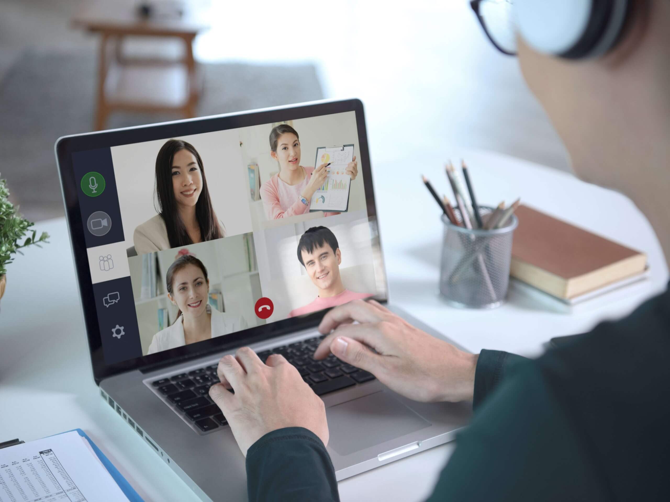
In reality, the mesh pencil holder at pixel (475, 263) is 7.5 cm wide.
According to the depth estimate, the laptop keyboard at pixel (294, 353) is 102.0 cm from the camera.
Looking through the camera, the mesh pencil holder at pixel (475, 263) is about 111.5 cm away.
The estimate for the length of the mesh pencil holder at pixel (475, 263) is 11.3 cm.
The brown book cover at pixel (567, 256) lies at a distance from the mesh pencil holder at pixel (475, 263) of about 12.9 cm.
